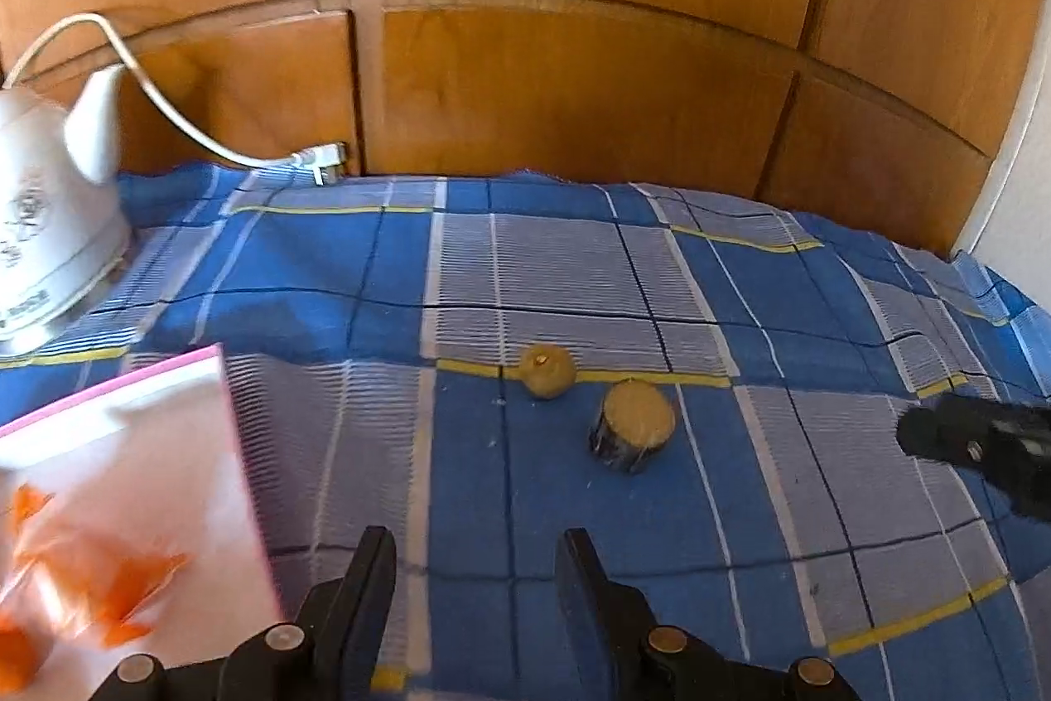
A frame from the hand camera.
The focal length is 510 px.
<question>Is the small yellow-brown fruit near 547,373 farther from the camera than the bagged orange fruit near 78,577, or is it the other way around?
[1] the small yellow-brown fruit [2] the bagged orange fruit</question>
<answer>1</answer>
<question>How far should the jaws open to grab the small yellow-brown fruit near 547,373?
[1] 14 millimetres [2] 28 millimetres</question>
<answer>2</answer>
